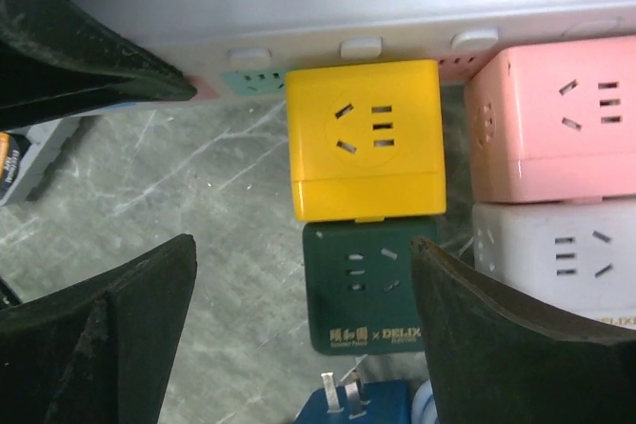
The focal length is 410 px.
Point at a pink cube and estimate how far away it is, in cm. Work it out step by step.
Position in the image: (571, 135)
Edge pixels: (562, 43), (575, 198)
Span in pixels = √((575 - 562)² + (198 - 43)²) = 156 px
Real span ≈ 5.7 cm
Distance from the camera = focal length · real span / span in pixels = 410 · 5.7 / 156 = 15.0 cm
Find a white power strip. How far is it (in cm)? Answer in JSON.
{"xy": [240, 24], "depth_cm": 13.9}
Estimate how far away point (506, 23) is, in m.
0.139
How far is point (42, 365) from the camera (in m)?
0.067
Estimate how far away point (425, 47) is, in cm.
15.2
